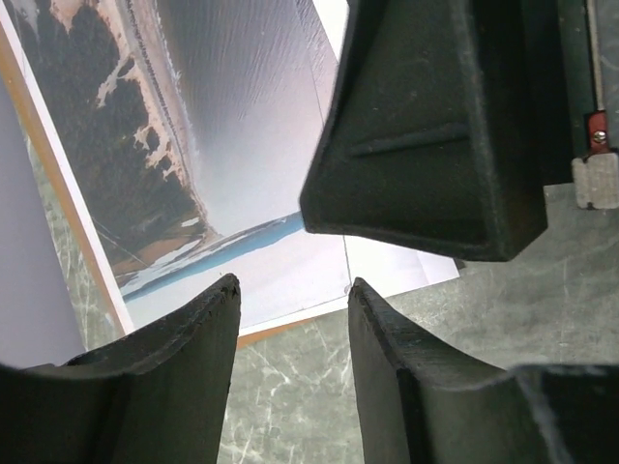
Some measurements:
[request] Of the two, the spot at 300,327 and the spot at 448,241, which one is farther back?
[reply] The spot at 300,327 lies farther out.
[request] Roughly how far is the spot at 184,197 from the spot at 246,72 in the actual scene?
[reply] The distance is about 4.0 inches.
[request] What depth would a depth sensor at the camera report for the spot at 246,72?
[reply] 9.9 inches, roughly.
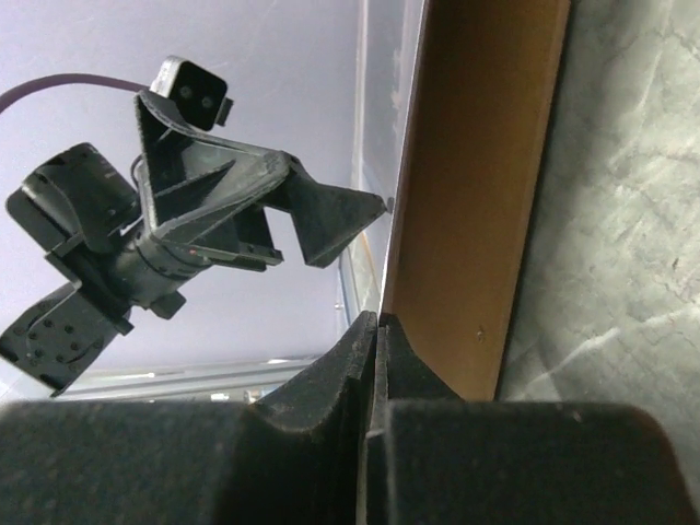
[request] Of the two, the spot at 2,381 and the spot at 646,359, which one is farther back?
[reply] The spot at 2,381 lies farther out.
[request] Roughly how far is the spot at 2,381 from the spot at 366,185 in the actual scene?
[reply] The distance is about 12.2 inches.
[request] What depth would a depth sensor at the camera report for the spot at 289,265?
[reply] 26.3 inches, roughly.
